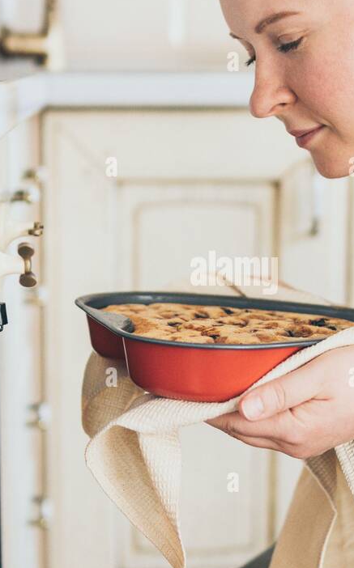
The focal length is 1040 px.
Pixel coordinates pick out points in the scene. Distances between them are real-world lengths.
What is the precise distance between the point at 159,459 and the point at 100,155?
0.80 m

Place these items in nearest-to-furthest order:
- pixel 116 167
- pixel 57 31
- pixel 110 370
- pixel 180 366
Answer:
1. pixel 180 366
2. pixel 110 370
3. pixel 116 167
4. pixel 57 31

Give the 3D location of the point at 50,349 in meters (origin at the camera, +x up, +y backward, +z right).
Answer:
(-0.09, -1.42, -0.17)

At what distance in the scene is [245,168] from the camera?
1394mm

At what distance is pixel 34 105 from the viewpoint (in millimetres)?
1141

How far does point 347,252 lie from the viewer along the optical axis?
142 centimetres

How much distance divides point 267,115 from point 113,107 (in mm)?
621

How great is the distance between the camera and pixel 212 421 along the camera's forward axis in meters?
0.65

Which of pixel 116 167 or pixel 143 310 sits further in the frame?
pixel 116 167

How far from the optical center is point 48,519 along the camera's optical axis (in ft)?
4.54

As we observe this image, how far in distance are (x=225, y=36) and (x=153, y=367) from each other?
128 centimetres

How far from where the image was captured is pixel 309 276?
142 centimetres

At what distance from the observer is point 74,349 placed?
142cm

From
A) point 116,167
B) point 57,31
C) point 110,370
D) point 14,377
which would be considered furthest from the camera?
point 57,31

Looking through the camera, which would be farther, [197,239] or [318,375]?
[197,239]

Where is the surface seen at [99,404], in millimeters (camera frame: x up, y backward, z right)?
(-85, -729, -54)

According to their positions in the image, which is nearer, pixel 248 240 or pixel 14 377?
pixel 14 377

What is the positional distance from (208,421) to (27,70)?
28.9 inches

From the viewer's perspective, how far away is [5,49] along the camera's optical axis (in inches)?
64.5

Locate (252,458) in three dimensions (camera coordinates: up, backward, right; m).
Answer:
(-0.25, -1.46, 0.11)

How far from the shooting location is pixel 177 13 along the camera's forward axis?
1.79m

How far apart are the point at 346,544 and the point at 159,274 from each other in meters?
0.69

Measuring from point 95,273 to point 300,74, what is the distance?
2.28ft
